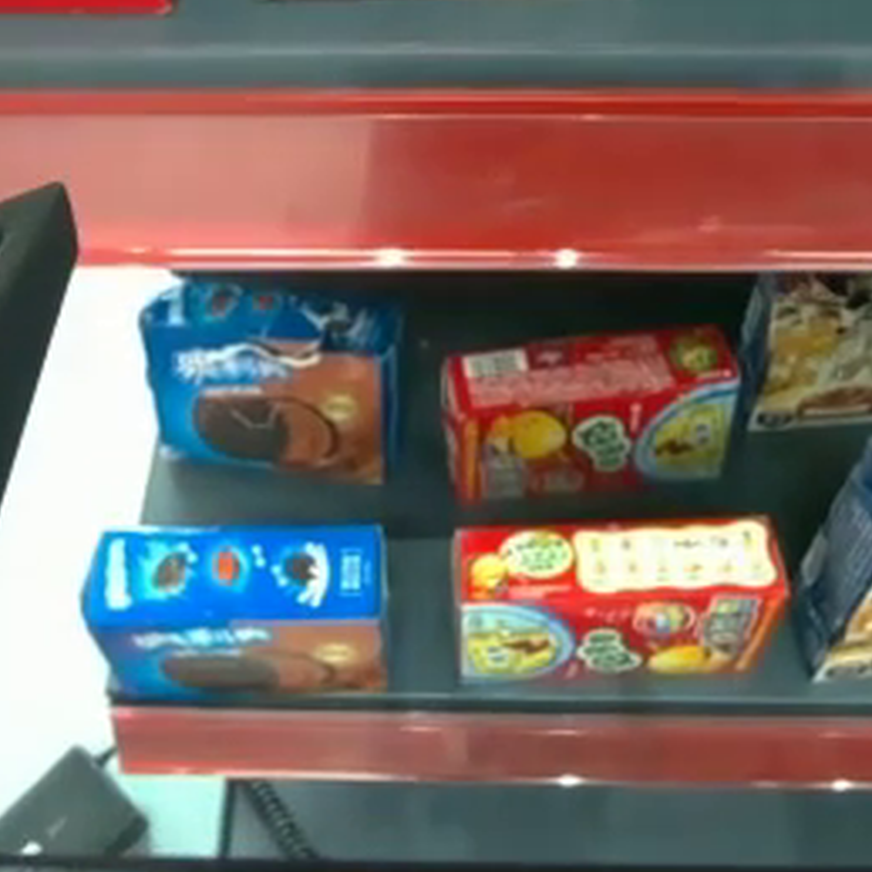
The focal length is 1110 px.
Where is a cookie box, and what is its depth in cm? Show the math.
Position in the image: (597, 600)
Opposite edges: (458, 607), (787, 593)
Apparent size = √((787 − 458)² + (607 − 593)²) = 329 px
Physical size ≈ 14.7 cm
Distance = focal length × physical size / apparent size = 1110 × 14.7 / 329 = 49.6 cm
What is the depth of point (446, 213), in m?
0.236
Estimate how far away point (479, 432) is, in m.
0.554
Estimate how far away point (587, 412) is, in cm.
55.2
